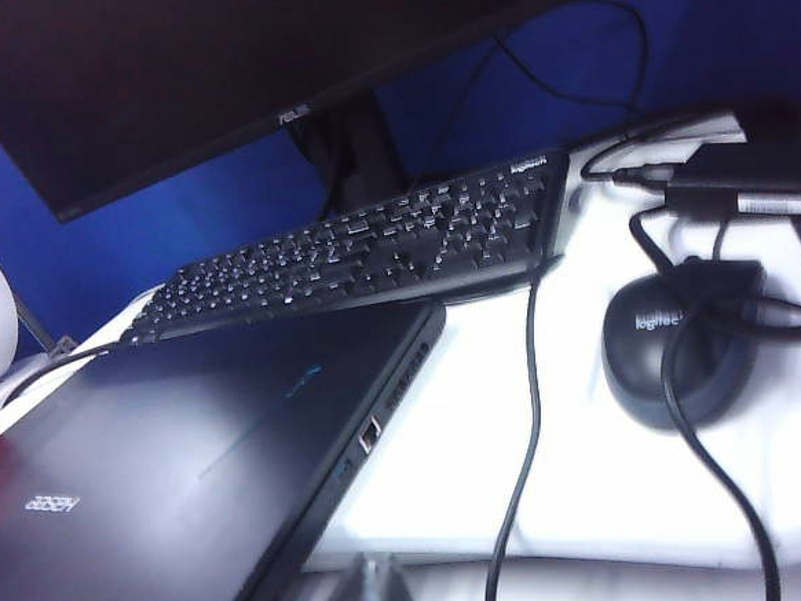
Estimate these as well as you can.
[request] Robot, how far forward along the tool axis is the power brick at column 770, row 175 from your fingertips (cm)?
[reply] around 27.4 cm
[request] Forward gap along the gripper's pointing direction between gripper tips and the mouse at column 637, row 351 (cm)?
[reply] around 14.6 cm
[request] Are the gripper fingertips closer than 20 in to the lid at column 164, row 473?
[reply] yes
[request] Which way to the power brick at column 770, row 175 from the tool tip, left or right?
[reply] right
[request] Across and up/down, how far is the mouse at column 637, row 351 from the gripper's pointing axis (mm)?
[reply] right 88 mm, then down 61 mm
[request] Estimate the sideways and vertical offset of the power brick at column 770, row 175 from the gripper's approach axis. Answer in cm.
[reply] right 18.6 cm, then down 3.1 cm
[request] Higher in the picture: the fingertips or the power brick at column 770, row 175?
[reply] the power brick at column 770, row 175
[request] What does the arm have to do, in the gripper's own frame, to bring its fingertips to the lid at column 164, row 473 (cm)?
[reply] left 13.8 cm, then down 16.4 cm, then forward 17.7 cm
